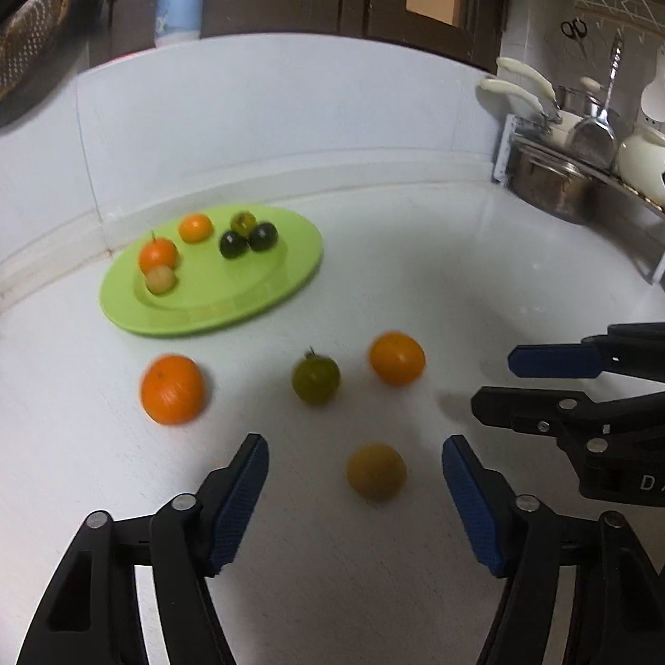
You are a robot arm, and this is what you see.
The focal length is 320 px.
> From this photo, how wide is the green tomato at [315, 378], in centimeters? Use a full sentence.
The breadth of the green tomato at [315, 378] is about 2.7 centimeters.
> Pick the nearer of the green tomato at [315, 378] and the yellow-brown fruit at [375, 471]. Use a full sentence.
Weighing the green tomato at [315, 378] against the yellow-brown fruit at [375, 471] for camera distance, the nearer is the yellow-brown fruit.
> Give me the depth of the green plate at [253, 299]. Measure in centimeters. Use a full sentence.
The green plate at [253, 299] is at a depth of 22.8 centimeters.
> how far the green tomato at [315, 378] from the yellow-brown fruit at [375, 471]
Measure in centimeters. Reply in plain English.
Straight-line distance, the green tomato at [315, 378] to the yellow-brown fruit at [375, 471]: 6.0 centimeters.
